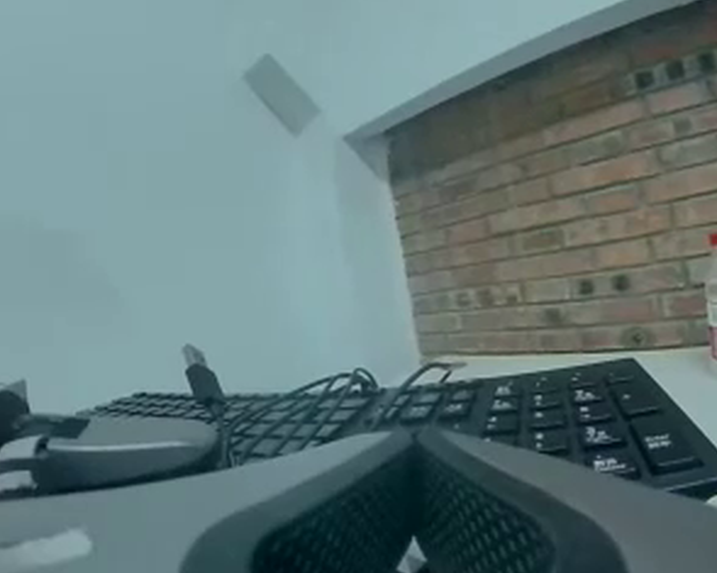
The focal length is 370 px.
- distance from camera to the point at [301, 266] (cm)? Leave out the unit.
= 112.4
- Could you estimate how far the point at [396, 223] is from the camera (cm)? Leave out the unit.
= 120.4
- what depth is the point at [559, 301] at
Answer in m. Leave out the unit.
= 0.826
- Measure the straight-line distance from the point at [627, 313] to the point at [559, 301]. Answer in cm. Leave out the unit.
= 16.9
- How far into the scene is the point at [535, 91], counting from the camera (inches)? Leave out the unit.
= 31.5
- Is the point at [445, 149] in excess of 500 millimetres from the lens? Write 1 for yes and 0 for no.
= 1
